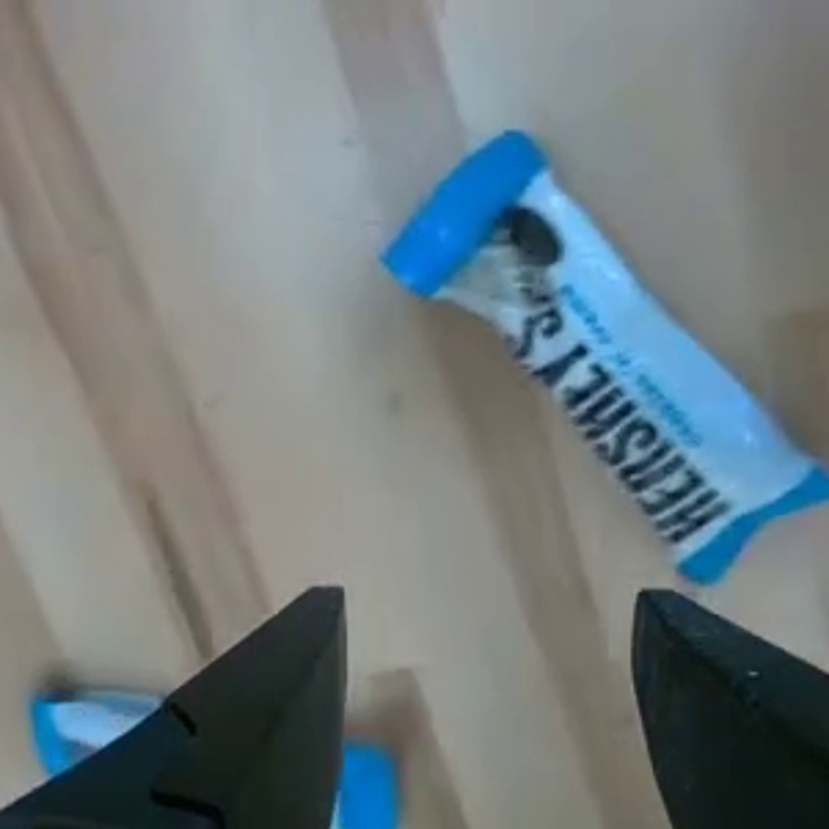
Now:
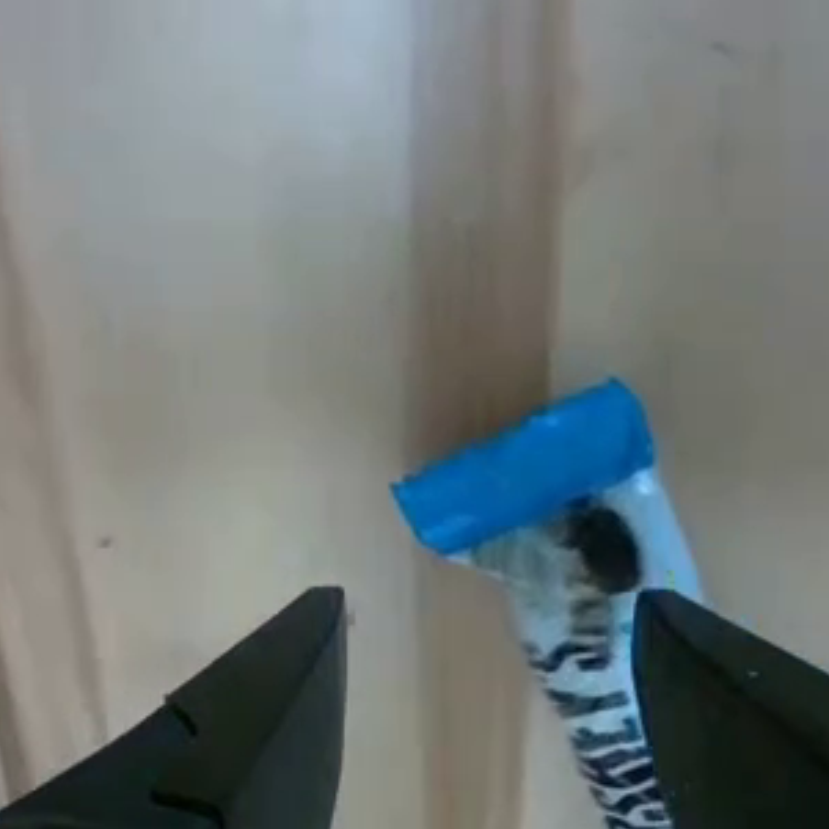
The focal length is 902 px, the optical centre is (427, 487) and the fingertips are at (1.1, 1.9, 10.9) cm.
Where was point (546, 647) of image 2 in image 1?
[518, 331]
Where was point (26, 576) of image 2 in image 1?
[171, 459]
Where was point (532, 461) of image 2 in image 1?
[466, 205]
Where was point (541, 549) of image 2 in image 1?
[487, 254]
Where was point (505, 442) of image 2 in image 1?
[444, 196]
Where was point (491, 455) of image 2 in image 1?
[438, 212]
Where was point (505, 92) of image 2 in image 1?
out of view
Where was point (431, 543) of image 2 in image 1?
[418, 290]
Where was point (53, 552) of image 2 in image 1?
[184, 426]
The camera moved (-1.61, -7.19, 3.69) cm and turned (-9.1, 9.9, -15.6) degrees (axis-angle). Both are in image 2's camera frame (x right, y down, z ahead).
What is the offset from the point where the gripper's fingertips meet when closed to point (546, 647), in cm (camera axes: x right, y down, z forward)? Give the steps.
Same point in image 1: (518, 331)
Lens distortion: small
Without the rotation = (518, 331) rotated by (9.1, -9.9, 15.6) degrees = (424, 191)
Parallax in y = 191 - 647 = -456 px
Pixels from centre = 191 - 487 = -296 px
Depth = (focal length * move down - pixels from centre * move ahead) / parallax = (902 * (-7.19) - (-296) * 3.69) / (-456) = (-6485.38 - (-1092.24)) / (-456) = -5393.14 / (-456) = 11.8 cm
Right of the camera = (x - centre x) * depth / focal length = (546 - 427) * 11.8 / 902 = 1.6 cm
Down from the camera = (y - centre y) * depth / focal length = (647 - 487) * 11.8 / 902 = 2.1 cm
Offset = (right, down, depth) - fingertips = (1.6, 2.1, 11.8) - (1.1, 1.9, 10.9) = (0.5, 0.2, 0.9) cm
If I closed now, would that point be between the fingertips? maybe
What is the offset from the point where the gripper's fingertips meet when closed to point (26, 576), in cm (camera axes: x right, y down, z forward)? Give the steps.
Same point in image 1: (171, 459)
Lens distortion: small
Without the rotation = (171, 459) rotated by (9.1, -9.9, 15.6) degrees = (24, 211)
Parallax in y = 211 - 576 = -365 px
Pixels from centre = 211 - 487 = -276 px
Depth = (focal length * move down - pixels from centre * move ahead) / parallax = (902 * (-7.19) - (-276) * 3.69) / (-365) = (-6485.38 - (-1018.44)) / (-365) = -5466.94 / (-365) = 15.0 cm
Right of the camera = (x - centre x) * depth / focal length = (26 - 427) * 15.0 / 902 = -6.7 cm
Down from the camera = (y - centre y) * depth / focal length = (576 - 487) * 15.0 / 902 = 1.5 cm
Offset = (right, down, depth) - fingertips = (-6.7, 1.5, 15.0) - (1.1, 1.9, 10.9) = (-7.8, -0.4, 4.1) cm
If I closed now, would that point be between the fingertips? no
